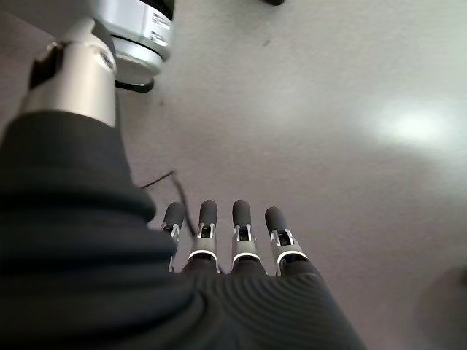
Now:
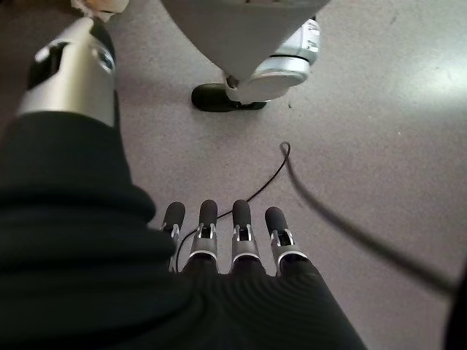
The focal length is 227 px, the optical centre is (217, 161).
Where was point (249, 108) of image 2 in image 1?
hidden
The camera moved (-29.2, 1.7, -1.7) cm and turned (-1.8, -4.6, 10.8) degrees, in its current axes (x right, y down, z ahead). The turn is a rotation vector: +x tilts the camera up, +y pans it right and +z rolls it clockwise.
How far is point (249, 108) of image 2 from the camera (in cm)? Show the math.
In image 1: hidden, so can't triangulate
Estimated depth: about 54.0 cm
